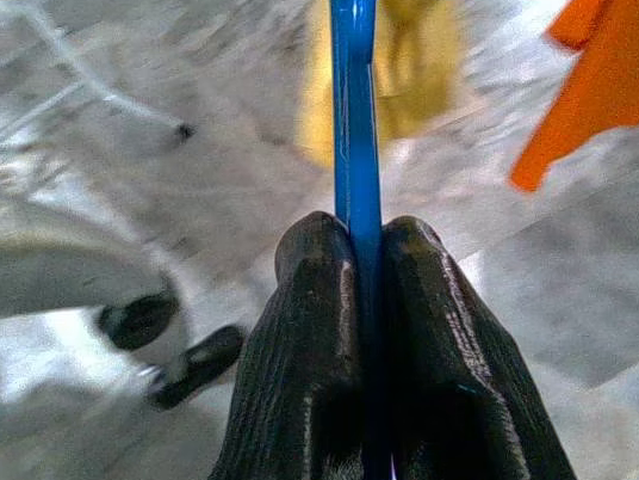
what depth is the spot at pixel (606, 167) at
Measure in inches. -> Around 37.9 inches.
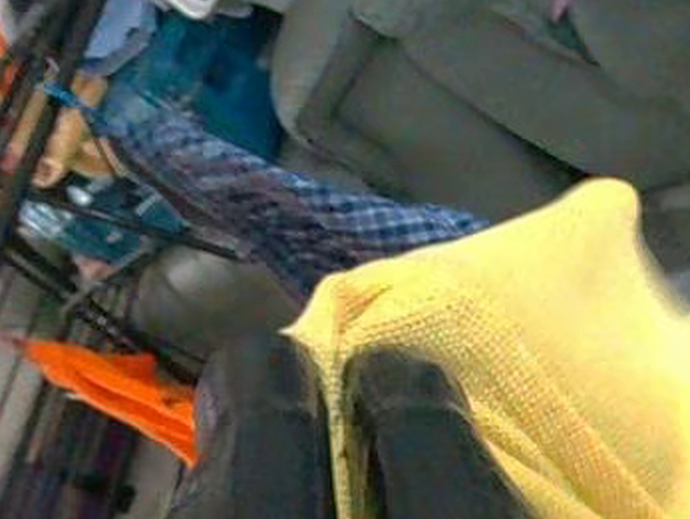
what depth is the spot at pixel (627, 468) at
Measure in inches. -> Around 4.4 inches.
